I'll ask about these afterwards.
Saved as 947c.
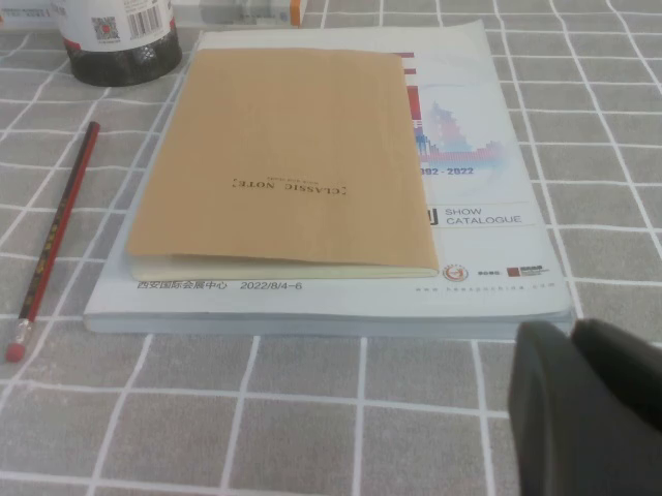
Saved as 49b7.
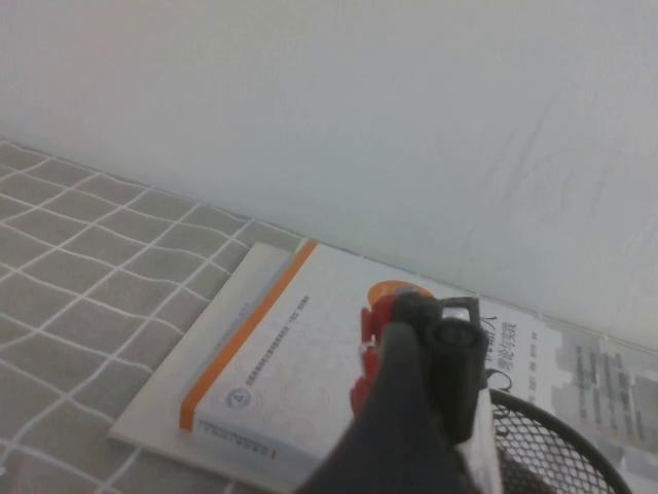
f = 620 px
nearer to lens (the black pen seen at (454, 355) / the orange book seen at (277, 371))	black pen
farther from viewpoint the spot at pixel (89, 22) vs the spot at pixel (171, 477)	spot at pixel (89, 22)
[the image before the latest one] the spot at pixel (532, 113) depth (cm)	41.1
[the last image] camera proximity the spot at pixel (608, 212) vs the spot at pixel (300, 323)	spot at pixel (300, 323)
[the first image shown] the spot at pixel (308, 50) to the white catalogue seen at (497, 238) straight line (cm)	20.6
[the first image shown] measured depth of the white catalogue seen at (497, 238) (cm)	30.4
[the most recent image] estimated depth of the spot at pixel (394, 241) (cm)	50.8
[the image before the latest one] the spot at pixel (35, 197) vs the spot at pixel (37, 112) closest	spot at pixel (35, 197)
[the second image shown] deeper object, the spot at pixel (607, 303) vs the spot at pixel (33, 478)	spot at pixel (607, 303)
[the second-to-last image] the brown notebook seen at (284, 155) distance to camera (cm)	33.8
